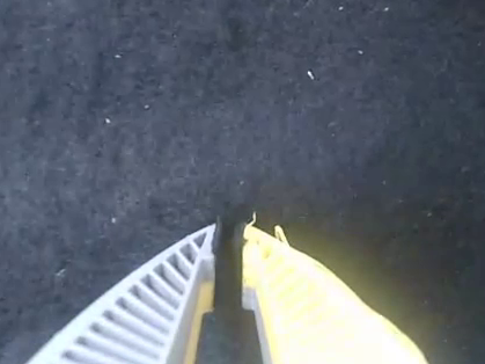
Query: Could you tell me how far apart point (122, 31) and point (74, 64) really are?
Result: 15 mm
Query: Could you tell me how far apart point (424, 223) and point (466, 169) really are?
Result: 19 mm
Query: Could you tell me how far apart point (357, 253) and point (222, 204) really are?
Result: 37 mm
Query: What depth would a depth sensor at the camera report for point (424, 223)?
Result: 136 mm
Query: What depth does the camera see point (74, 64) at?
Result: 144 mm
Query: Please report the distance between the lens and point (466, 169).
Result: 138 mm
